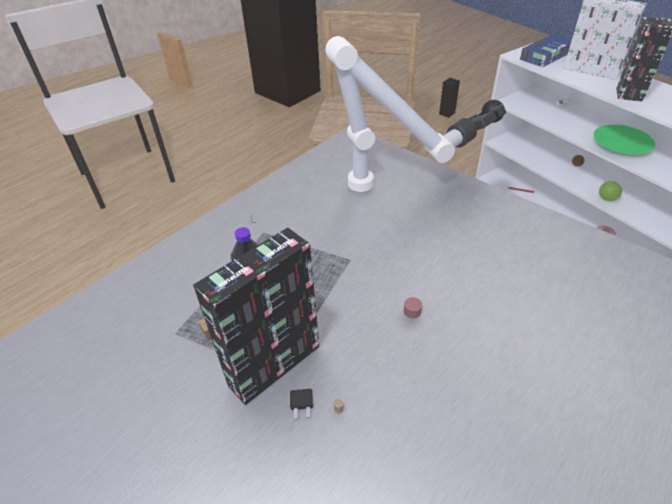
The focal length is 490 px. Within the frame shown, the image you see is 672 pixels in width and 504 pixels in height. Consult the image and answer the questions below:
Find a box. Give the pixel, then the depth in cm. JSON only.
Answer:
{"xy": [261, 313], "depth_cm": 78.5}

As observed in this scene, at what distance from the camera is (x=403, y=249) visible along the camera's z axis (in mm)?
1176

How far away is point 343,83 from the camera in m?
1.132

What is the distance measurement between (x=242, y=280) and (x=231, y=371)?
194 millimetres

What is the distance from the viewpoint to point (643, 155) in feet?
5.019

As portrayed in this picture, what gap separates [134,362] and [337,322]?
410 millimetres

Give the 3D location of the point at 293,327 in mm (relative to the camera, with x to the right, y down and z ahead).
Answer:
(-76, 135, 873)

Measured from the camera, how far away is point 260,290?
754 millimetres

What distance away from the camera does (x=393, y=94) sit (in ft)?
3.779

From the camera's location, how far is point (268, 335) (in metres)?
0.830

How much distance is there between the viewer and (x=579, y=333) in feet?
3.227

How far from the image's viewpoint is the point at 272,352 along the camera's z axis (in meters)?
0.865

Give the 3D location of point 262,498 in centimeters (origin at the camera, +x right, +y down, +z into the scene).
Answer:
(-11.6, 39.0, 77.5)

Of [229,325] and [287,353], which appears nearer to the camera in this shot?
[229,325]

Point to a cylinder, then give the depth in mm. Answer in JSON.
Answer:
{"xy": [412, 307], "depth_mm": 1014}

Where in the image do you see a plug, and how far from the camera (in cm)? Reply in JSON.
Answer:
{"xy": [301, 401], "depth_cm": 88.0}

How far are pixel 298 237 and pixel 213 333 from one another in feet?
0.673

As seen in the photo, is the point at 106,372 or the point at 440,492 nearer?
the point at 440,492

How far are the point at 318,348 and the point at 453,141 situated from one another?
0.651 metres
